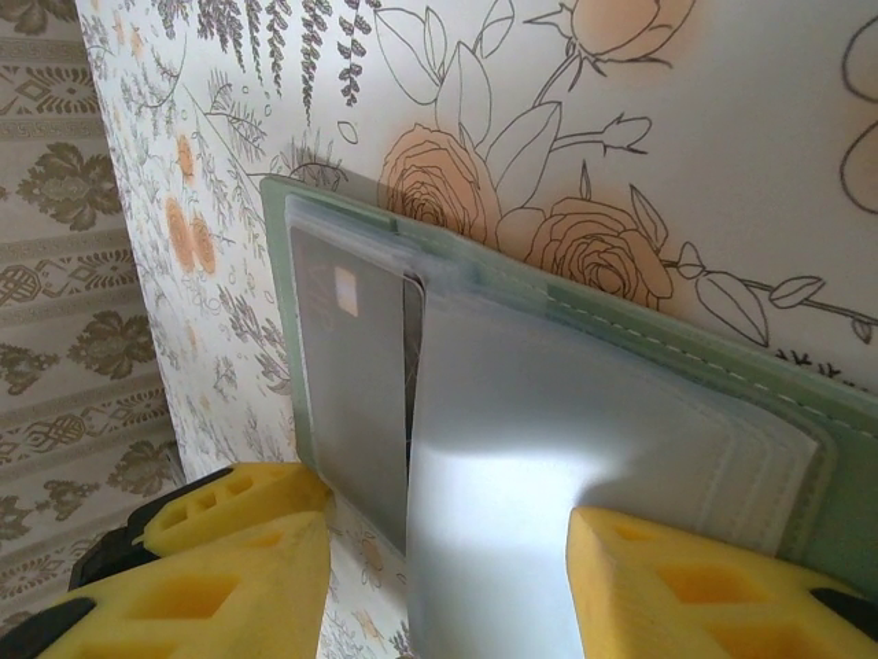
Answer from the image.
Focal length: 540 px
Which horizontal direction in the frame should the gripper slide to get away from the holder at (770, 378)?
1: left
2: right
1

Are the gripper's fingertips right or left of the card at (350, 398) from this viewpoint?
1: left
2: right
2

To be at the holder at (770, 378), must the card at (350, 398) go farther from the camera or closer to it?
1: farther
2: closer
2

